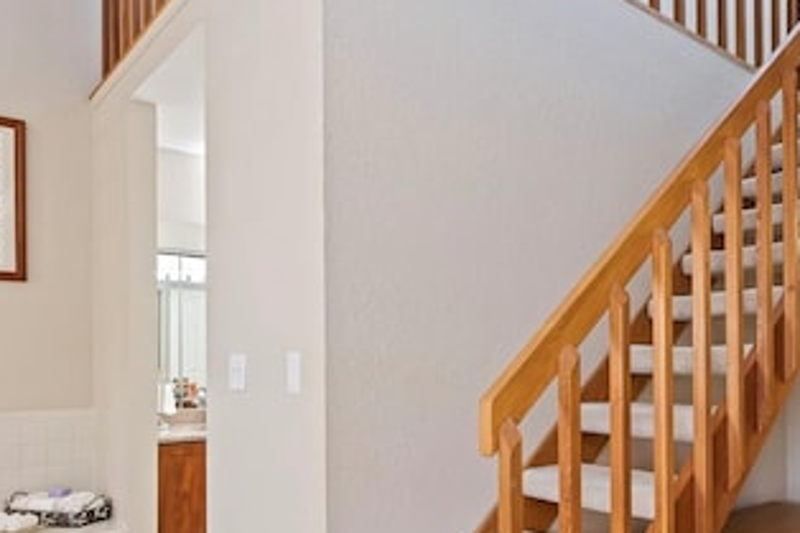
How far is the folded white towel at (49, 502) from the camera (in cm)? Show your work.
Edges: (7, 501), (103, 500)
Actual size ≈ 43.2 cm
Size in pixels = √((103 - 7)² + (501 - 500)²) = 96 px
Focal length ≈ 740 px
Depth = focal length · actual size / size in pixels = 740 · 43.2 / 96 = 333.0 cm
